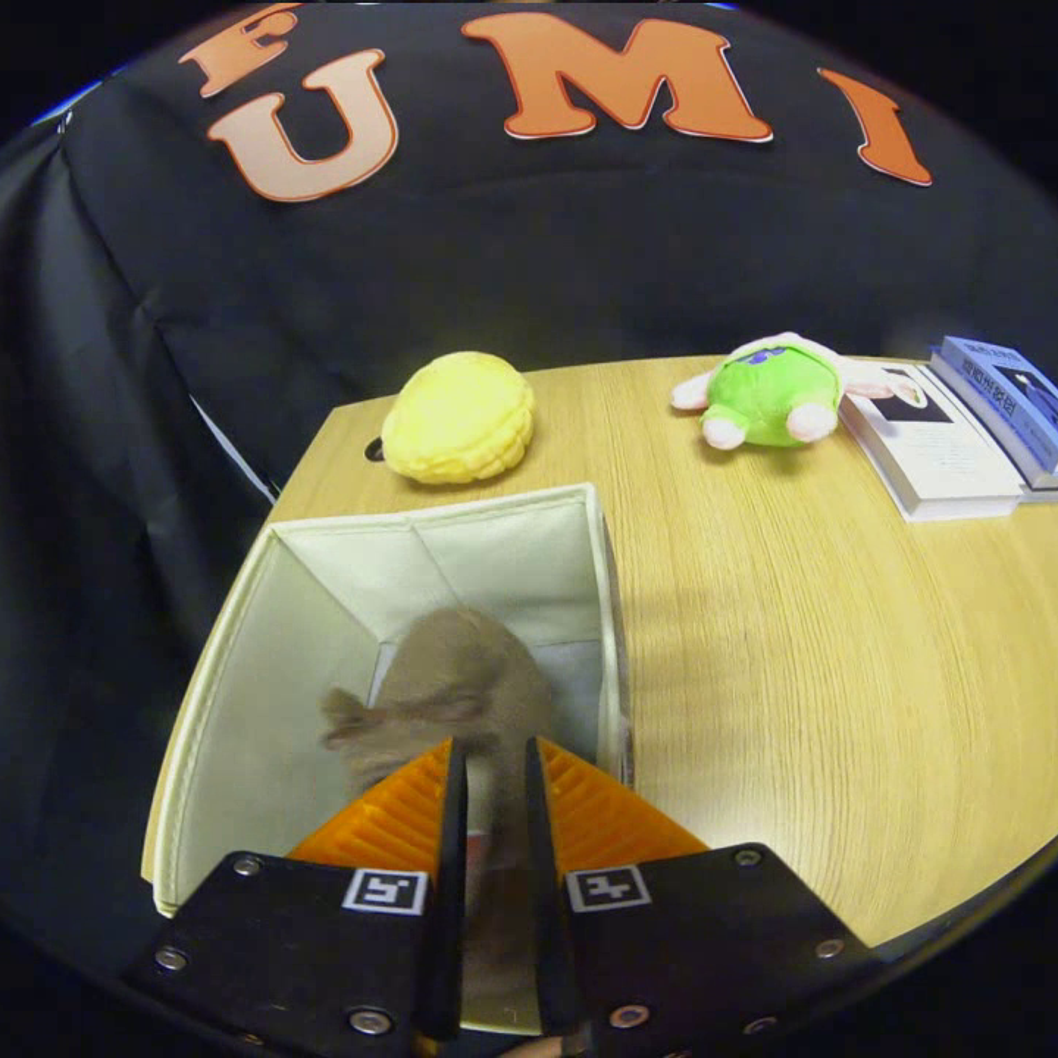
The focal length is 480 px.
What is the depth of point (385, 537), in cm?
24.6
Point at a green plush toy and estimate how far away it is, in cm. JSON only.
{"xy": [766, 394], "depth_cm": 34.5}
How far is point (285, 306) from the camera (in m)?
0.639
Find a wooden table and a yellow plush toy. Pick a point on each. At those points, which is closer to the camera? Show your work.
Wooden table: pixel (863, 689), depth ≈ 25.0 cm
Yellow plush toy: pixel (459, 418), depth ≈ 42.3 cm
Compare the depths: 25.0 < 42.3
Closer to the camera: wooden table
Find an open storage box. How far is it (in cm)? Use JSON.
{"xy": [246, 689], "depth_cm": 22.2}
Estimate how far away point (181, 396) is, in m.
0.699
